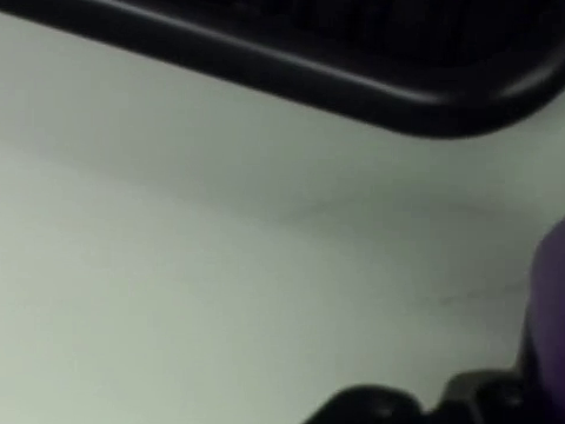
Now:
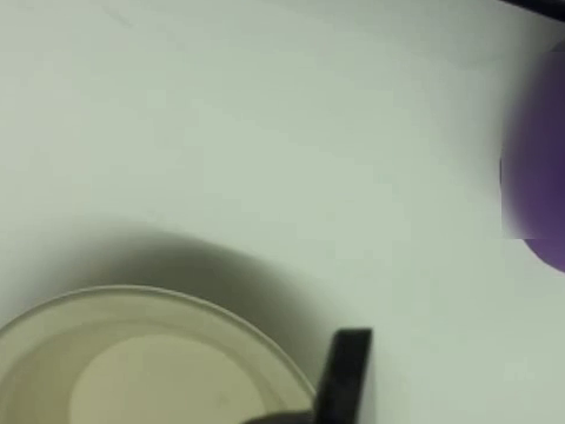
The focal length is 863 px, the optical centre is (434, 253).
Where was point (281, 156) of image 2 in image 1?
out of view
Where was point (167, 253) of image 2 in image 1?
out of view
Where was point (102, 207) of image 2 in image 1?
out of view
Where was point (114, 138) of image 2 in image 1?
out of view
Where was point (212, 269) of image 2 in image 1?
out of view
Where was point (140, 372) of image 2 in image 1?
out of view
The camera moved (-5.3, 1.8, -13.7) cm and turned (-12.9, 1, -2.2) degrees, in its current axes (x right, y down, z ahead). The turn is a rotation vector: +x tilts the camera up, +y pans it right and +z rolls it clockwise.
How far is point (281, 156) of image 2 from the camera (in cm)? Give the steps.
In image 1: out of view, so can't triangulate
Depth by eye ≈ 34.5 cm
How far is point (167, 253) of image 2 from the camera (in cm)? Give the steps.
In image 1: out of view, so can't triangulate
Depth by eye ≈ 36.0 cm
